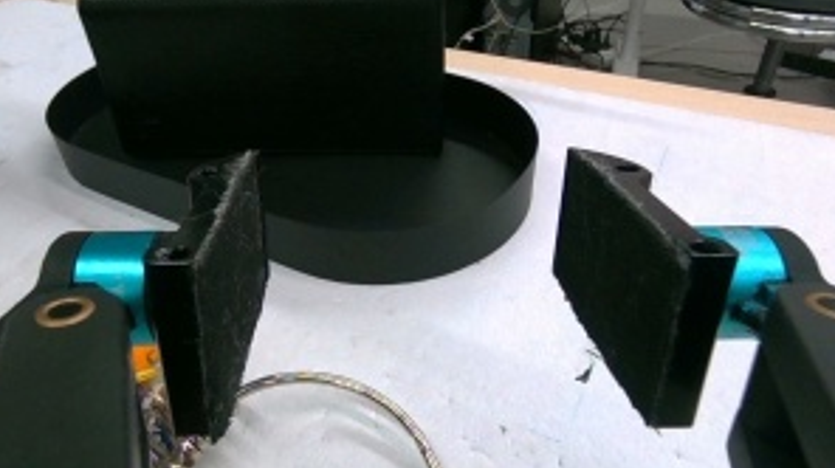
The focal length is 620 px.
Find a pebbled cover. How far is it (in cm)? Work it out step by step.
Location: (269, 66)
Edges: (100, 68), (444, 64)
Apparent size = √((444 - 100)² + (68 - 64)²) = 344 px
True size ≈ 18.4 cm
Distance = focal length × true size / apparent size = 620 × 18.4 / 344 = 33.2 cm
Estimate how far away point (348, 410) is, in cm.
21.8
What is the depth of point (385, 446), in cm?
20.5
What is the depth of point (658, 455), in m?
0.195
